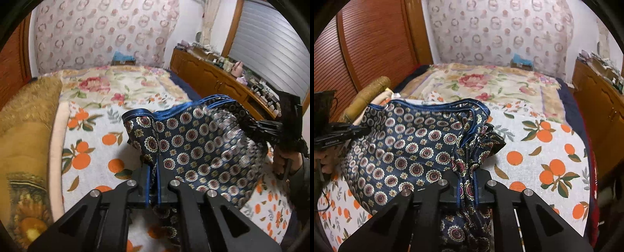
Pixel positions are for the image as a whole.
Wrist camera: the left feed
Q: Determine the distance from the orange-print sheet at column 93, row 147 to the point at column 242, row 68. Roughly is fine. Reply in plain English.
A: It comes to 176 centimeters.
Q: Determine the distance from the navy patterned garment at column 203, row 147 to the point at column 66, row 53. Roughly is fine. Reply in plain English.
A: It comes to 196 centimeters.
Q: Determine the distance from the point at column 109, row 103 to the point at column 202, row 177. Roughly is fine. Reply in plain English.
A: It comes to 62 centimeters.
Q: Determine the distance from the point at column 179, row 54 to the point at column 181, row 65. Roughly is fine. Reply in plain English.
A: It comes to 22 centimeters.
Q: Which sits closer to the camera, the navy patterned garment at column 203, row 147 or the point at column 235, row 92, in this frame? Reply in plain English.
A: The navy patterned garment at column 203, row 147, I think.
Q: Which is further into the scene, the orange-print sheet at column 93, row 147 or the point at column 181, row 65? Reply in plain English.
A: It's the point at column 181, row 65.
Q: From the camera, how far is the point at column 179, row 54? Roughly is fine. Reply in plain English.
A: It's about 171 centimeters away.
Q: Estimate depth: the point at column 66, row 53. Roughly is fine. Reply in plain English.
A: The point at column 66, row 53 sits about 109 centimeters away.
